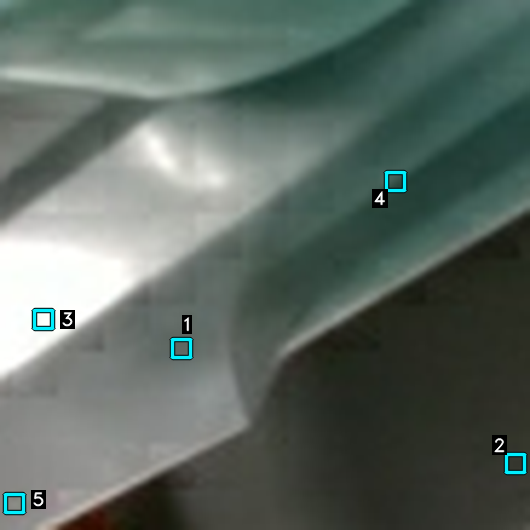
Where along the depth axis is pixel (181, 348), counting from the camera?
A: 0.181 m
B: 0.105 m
B
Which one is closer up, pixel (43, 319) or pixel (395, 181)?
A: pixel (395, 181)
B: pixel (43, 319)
A
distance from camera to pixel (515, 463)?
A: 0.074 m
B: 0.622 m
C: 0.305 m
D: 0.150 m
D
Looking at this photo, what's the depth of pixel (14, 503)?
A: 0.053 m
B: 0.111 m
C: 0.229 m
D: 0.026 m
B
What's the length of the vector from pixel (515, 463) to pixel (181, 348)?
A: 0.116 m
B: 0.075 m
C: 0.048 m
B
